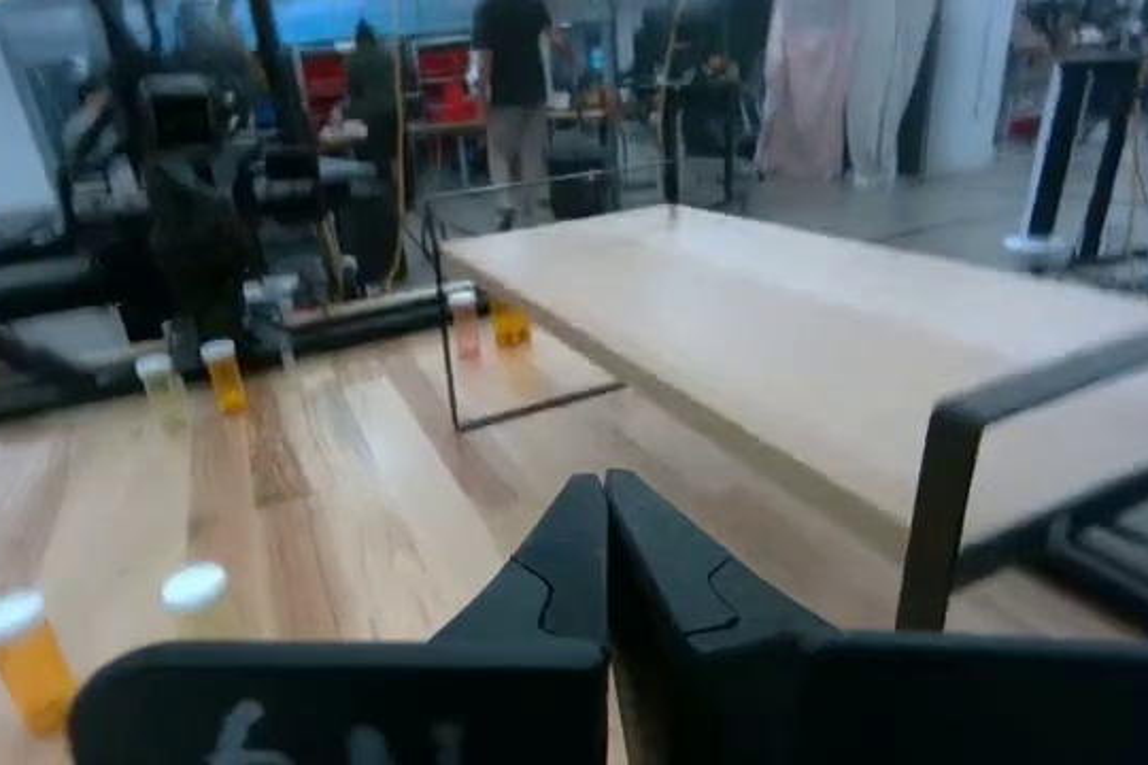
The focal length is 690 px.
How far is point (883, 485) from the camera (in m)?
0.171
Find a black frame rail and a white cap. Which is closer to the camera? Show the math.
Black frame rail: pixel (938, 564), depth: about 14.9 cm
White cap: pixel (196, 585), depth: about 29.6 cm
Comparison: 14.9 < 29.6
Answer: black frame rail
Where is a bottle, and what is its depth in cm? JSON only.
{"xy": [13, 630], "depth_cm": 28.6}
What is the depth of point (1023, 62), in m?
4.246
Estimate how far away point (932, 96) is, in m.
4.287
